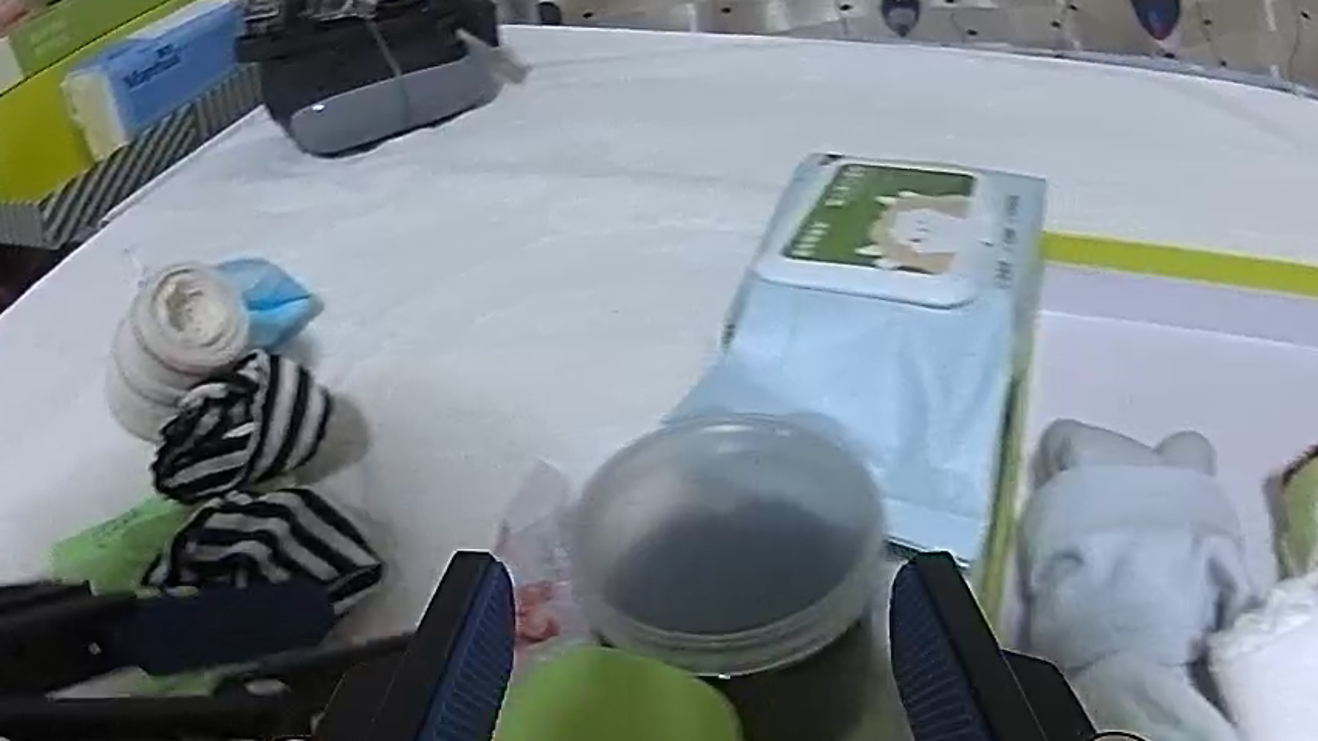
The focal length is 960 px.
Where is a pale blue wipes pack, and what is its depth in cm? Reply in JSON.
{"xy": [884, 308], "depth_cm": 24.7}
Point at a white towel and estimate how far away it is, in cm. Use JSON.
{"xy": [1314, 670], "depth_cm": 14.9}
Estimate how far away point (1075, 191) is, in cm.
41.2
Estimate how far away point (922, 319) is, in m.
0.24
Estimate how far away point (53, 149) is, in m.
0.57
